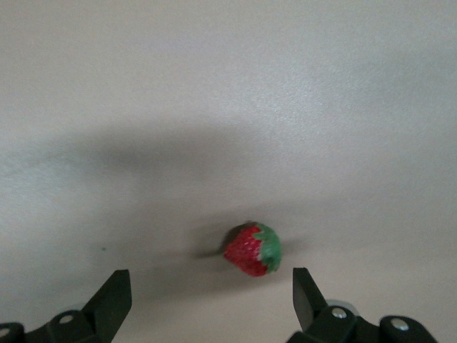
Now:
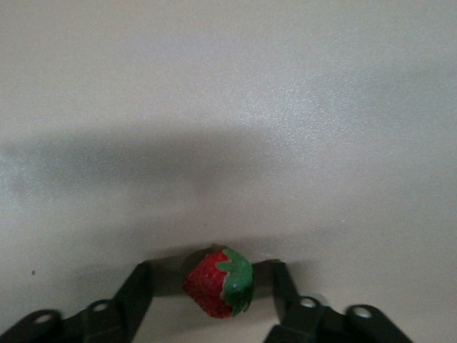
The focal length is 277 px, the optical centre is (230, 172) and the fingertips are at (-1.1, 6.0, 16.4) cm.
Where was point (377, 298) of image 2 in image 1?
[376, 258]
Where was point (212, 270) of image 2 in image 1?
[249, 239]
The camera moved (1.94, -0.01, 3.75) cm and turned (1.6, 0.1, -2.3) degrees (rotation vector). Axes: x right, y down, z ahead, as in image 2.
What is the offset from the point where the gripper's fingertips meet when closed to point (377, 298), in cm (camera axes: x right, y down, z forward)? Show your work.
Match in image 1: (376, 258)
Lens distortion: small
Corrected for the turn = (376, 258) rotated by (-1.6, -0.1, 2.3) degrees = (373, 272)
Shift in y = 272 − 298 = -26 px
Pixels from centre = 272 − 172 = 100 px
Depth = (focal length × move down − pixels from centre × move ahead) / shift = (277 × (-0.01) − 100 × 3.75) / (-26) = (-2.77 − 375) / (-26) = -377.77 / (-26) = 14.5 cm
Right of the camera = (x − centre x) × depth / focal length = (377 − 230) × 14.5 / 277 = 7.7 cm
Down from the camera = (y − centre y) × depth / focal length = (298 − 172) × 14.5 / 277 = 6.6 cm
Offset = (right, down, depth) − fingertips = (7.7, 6.6, 14.5) − (-1.1, 6.0, 16.4) = (8.8, 0.6, -1.9) cm
Between the fingers? no
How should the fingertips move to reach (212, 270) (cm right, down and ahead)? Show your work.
Match in image 1: (249, 239)
Lens distortion: small
Corrected for the turn = (249, 239) rotated by (-1.6, -0.1, 2.3) degrees = (246, 248)
Shift in x = 246 − 212 = 34 px
Pixels from centre = 246 − 230 = 16 px
Depth = (focal length × move right − pixels from centre × move ahead) / shift = (277 × 1.94 − 16 × 3.75) / 34 = (537.38 − 60) / 34 = 477.38 / 34 = 14.0 cm
Right of the camera = (x − centre x) × depth / focal length = (212 − 230) × 14.0 / 277 = -0.9 cm
Down from the camera = (y − centre y) × depth / focal length = (270 − 172) × 14.0 / 277 = 5.0 cm
Offset = (right, down, depth) − fingertips = (-0.9, 5.0, 14.0) − (-1.1, 6.0, 16.4) = (0.2, -1.0, -2.4) cm
Between the fingers? maybe
